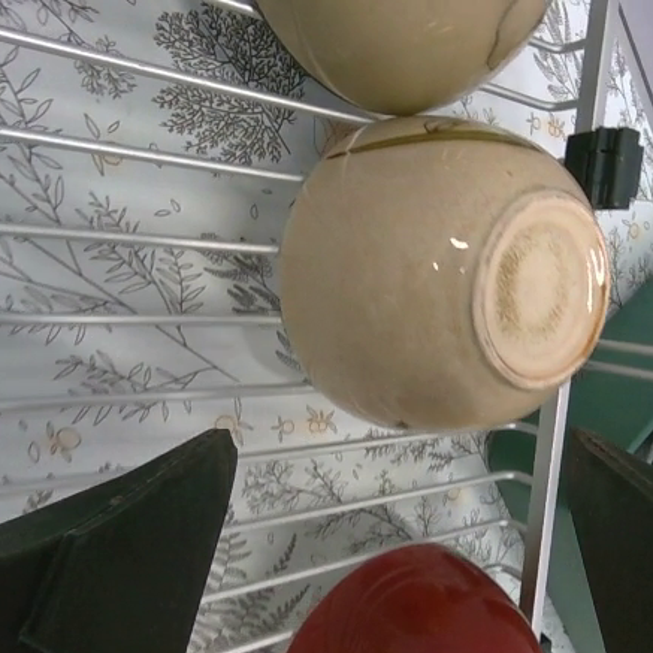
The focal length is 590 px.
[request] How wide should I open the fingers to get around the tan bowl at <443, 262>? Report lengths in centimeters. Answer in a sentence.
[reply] In reality, the tan bowl at <443, 262> is 10.6 centimeters wide.
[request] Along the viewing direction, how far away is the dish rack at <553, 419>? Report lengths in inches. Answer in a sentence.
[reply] Seen from the camera, the dish rack at <553, 419> lies at a depth of 10.0 inches.
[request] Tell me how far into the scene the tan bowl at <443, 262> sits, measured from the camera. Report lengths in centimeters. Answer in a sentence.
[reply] The distance from the camera to the tan bowl at <443, 262> is 16.0 centimeters.
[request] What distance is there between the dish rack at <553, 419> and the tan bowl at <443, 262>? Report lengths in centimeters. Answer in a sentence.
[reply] A string stretched from the dish rack at <553, 419> to the tan bowl at <443, 262> would measure 11.9 centimeters.
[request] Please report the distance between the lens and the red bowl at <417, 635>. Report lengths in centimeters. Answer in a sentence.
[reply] The camera is separated from the red bowl at <417, 635> by 20.4 centimeters.
